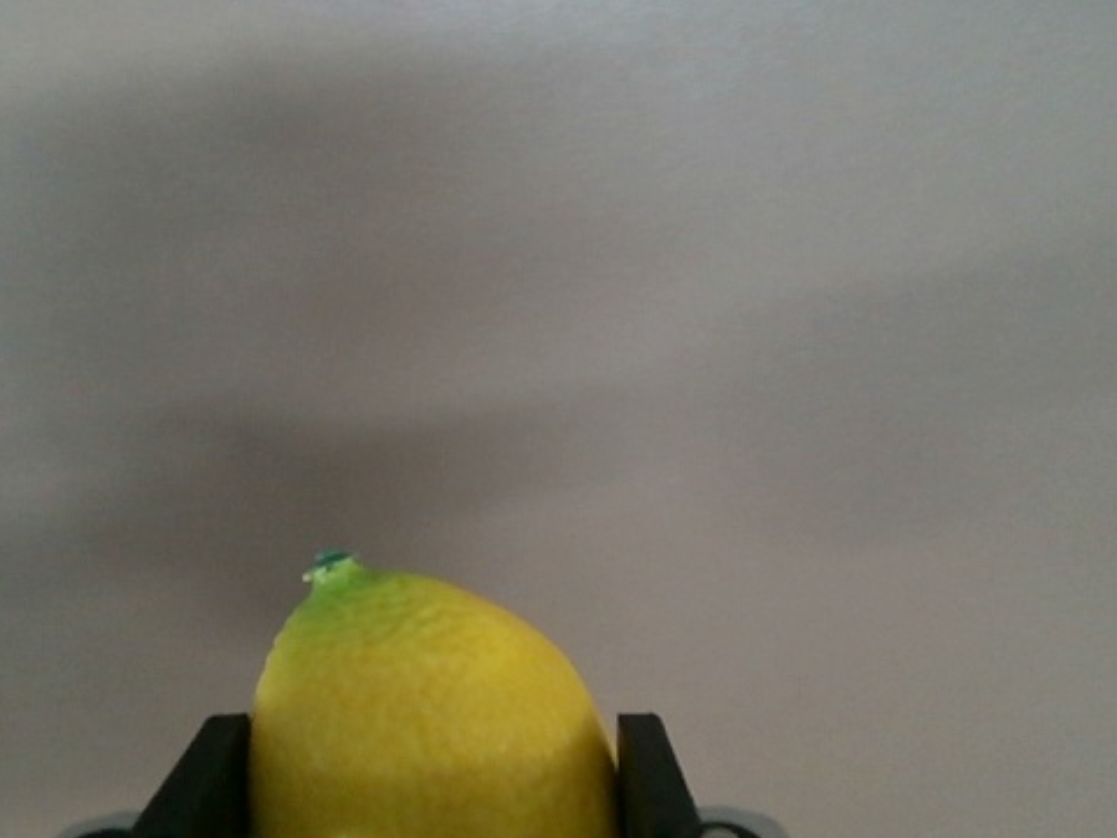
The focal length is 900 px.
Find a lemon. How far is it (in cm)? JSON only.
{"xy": [434, 799], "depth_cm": 12.5}
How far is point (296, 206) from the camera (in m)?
0.272
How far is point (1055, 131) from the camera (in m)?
0.272
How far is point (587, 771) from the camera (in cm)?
13.8
